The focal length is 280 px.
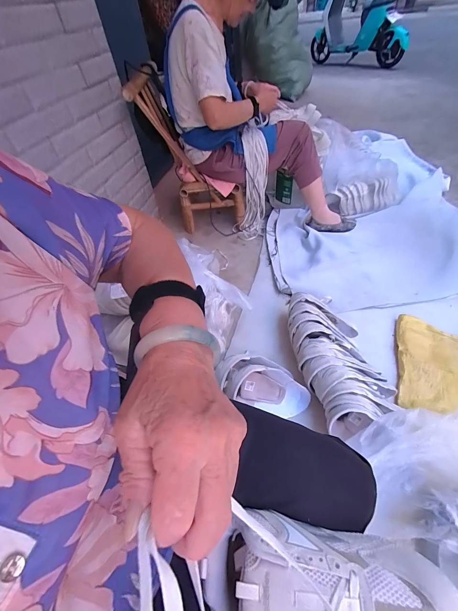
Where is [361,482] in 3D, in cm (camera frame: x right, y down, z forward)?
(15.7, 20.8, 33.2)

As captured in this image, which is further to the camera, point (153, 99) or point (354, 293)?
point (153, 99)

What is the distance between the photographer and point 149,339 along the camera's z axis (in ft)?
0.677

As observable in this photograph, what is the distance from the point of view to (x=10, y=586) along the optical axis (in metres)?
0.166

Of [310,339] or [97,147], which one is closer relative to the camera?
[310,339]

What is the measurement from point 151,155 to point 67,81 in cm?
60.6

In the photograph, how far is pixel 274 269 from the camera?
115.5 cm

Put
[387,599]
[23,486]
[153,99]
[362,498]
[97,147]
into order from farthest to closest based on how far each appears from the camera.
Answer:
[153,99], [97,147], [362,498], [387,599], [23,486]

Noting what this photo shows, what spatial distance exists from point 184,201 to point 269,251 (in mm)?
447

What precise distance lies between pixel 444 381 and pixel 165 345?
3.002 feet

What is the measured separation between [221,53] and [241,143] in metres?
0.278

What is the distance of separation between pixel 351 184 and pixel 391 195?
26.6 centimetres

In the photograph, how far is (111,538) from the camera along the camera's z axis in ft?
0.788

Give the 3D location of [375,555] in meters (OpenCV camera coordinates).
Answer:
(0.148, 0.253, 0.285)

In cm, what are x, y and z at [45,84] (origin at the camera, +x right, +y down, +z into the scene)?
(-51.0, -61.2, 78.1)

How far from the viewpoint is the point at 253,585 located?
267mm

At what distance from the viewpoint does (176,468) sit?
14.0 cm

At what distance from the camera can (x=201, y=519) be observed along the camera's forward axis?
0.145 metres

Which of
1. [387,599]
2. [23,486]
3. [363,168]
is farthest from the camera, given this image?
[363,168]

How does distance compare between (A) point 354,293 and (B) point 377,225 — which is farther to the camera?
(B) point 377,225

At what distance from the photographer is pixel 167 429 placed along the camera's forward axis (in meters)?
0.148

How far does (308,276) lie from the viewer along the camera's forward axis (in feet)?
3.657

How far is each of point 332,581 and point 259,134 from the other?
4.144ft
